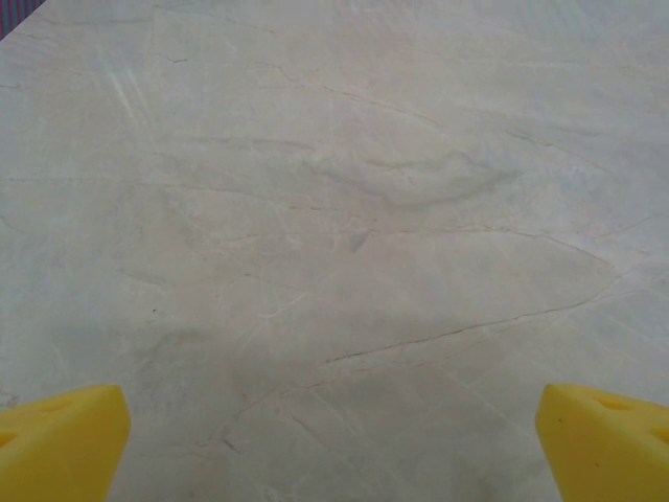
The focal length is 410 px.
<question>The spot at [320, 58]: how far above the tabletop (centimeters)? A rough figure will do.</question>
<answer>0 cm.</answer>
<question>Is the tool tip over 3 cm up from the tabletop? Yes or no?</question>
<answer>Yes.</answer>
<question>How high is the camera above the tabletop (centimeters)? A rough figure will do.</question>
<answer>14 cm.</answer>
